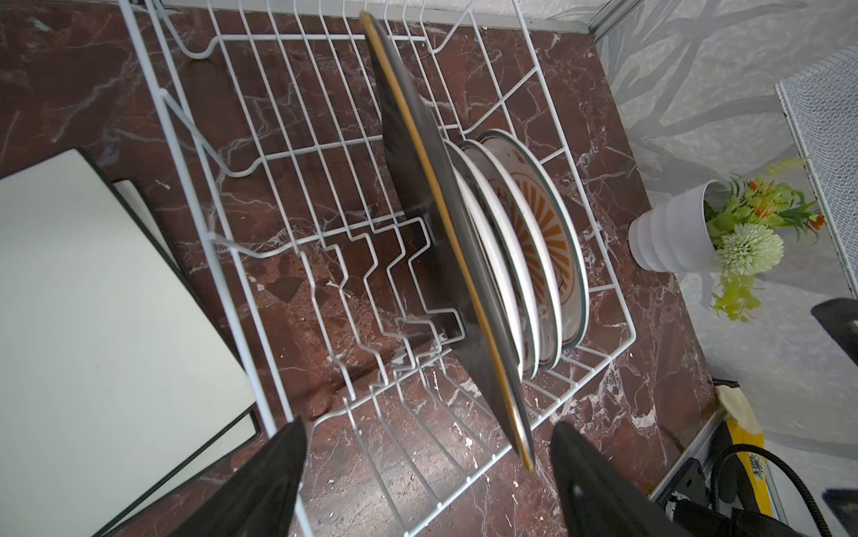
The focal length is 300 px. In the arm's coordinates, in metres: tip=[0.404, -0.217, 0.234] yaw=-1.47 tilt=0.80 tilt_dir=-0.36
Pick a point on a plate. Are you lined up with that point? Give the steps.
Plate: pixel (534, 183)
Going straight down, the gripper lands at: (327, 377)
Error right in the picture ~ 0.103 m
Error up in the picture ~ 0.127 m
Picture right, in the arm's axes = (cos(yaw), sin(yaw)) = (cos(-1.47), sin(-1.47)) = (0.101, -0.995)
Picture up, in the arm's axes = (-sin(yaw), cos(yaw)) = (0.995, 0.101)
Move = error right * picture right + error up * picture up = 0.103 * (0.101, -0.995) + 0.127 * (0.995, 0.101) = (0.137, -0.090) m
Target = tip + move = (0.404, -0.217) + (0.137, -0.090) = (0.541, -0.307) m
Distance to move = sqrt(0.137**2 + (-0.090)**2) = 0.164 m
Lined up (within 0.02 m)? 0.164 >= 0.02, so no
